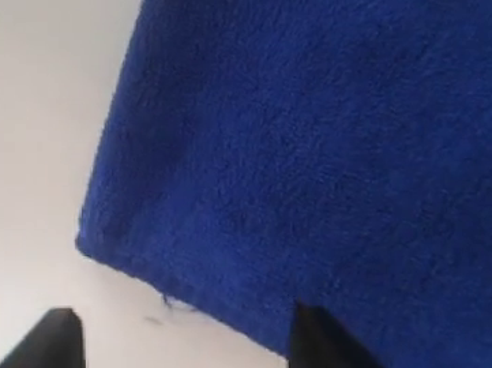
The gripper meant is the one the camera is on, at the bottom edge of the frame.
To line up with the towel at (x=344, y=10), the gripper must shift right.
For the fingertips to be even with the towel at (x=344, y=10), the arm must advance 5 centimeters.
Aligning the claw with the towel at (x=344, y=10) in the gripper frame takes 4 centimeters to the right and 5 centimeters up.
